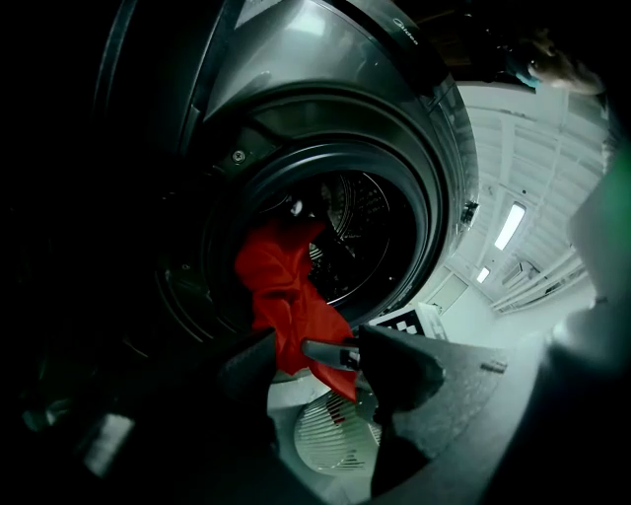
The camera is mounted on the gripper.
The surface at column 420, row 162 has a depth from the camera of 15 centimetres.
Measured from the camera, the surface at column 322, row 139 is 12 centimetres away.
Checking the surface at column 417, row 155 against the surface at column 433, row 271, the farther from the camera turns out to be the surface at column 433, row 271.
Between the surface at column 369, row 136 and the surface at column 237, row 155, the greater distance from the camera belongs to the surface at column 369, row 136.
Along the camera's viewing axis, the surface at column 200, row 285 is 15 centimetres out.
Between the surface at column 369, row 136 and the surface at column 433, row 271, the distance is 31 centimetres.
